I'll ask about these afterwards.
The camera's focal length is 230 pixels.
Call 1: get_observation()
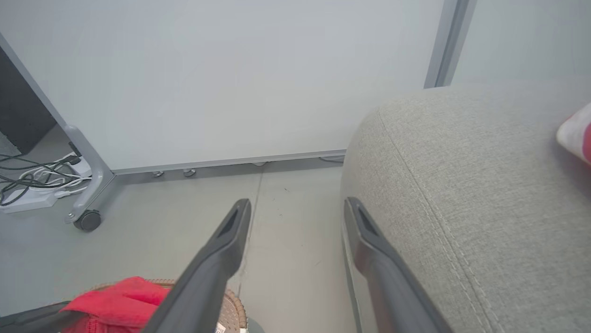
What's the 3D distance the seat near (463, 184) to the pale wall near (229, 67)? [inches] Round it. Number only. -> 21
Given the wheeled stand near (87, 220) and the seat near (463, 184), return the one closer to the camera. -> seat
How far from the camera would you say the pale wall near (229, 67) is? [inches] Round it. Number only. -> 22
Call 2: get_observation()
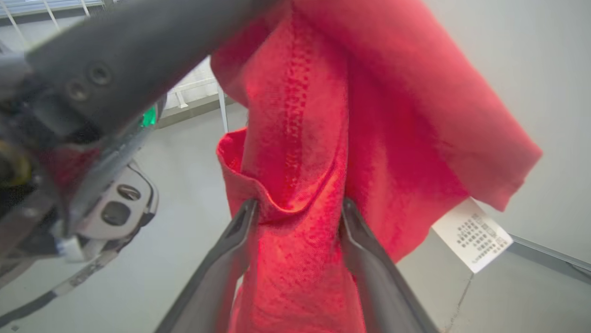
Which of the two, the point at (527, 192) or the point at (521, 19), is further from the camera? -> point at (527, 192)
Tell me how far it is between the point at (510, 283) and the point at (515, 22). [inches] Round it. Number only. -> 26
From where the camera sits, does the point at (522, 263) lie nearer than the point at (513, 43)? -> Nope.
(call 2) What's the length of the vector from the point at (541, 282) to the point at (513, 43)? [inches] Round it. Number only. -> 25
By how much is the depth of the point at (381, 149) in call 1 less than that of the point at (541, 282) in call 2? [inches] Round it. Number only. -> 12
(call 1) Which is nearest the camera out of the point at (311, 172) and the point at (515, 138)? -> point at (515, 138)
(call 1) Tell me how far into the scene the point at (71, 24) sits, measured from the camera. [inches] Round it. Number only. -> 19
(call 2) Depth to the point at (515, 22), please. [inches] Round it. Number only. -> 18
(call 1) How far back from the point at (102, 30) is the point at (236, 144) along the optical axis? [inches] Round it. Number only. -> 8
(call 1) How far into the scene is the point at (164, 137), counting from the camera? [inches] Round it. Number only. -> 26
